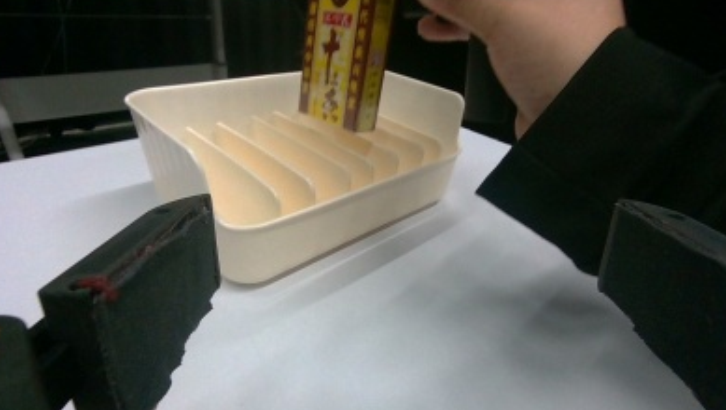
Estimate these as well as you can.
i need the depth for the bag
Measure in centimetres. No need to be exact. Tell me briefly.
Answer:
The camera can't see the bag from here.
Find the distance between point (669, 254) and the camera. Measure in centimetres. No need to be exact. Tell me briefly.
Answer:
Judging by eye, point (669, 254) is 7 centimeters from the camera.
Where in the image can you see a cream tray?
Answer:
(284, 228)
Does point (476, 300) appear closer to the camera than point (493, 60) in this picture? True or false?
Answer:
False
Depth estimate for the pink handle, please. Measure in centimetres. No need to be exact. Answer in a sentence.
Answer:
I can't tell, because I don't see any pink handle.
